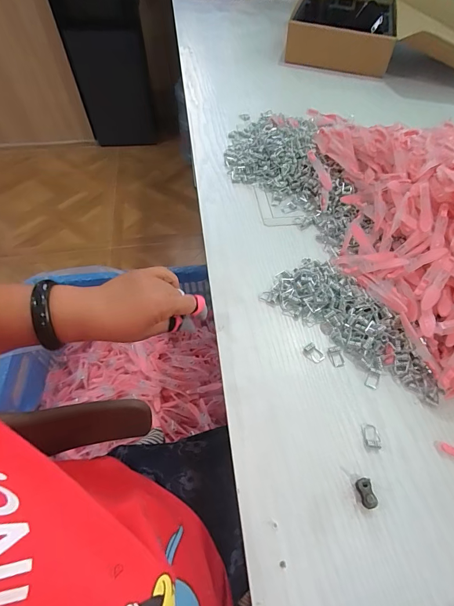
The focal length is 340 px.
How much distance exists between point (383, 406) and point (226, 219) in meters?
0.340

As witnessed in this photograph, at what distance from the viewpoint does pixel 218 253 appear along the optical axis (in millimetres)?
485

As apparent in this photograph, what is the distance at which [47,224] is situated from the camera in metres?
1.666

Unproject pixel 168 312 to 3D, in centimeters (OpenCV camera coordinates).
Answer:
(-6.1, 1.0, 36.8)

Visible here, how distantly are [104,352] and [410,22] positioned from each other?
1.421m

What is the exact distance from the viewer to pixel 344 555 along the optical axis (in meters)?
0.276

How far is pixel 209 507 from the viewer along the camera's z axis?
42.2 centimetres

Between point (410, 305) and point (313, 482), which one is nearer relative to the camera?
point (313, 482)

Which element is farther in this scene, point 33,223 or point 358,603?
point 33,223

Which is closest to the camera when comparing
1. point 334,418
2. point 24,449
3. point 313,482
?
point 24,449

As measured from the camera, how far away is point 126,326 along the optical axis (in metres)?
0.361

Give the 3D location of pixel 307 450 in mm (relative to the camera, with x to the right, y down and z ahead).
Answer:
(78, 142, 324)

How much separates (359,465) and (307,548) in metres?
0.084

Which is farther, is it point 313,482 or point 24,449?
point 313,482

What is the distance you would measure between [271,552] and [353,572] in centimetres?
6.7

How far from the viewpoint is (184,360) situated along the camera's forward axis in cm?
80.0

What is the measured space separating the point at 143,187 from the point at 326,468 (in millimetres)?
1780

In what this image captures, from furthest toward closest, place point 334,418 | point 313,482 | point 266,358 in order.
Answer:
1. point 266,358
2. point 334,418
3. point 313,482

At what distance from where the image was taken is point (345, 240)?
1.550 feet

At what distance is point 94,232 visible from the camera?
63.35 inches

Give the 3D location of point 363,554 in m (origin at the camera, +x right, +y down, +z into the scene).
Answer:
(0.113, 0.208, 0.276)

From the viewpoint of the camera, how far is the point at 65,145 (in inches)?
82.31

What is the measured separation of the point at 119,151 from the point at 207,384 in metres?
1.827
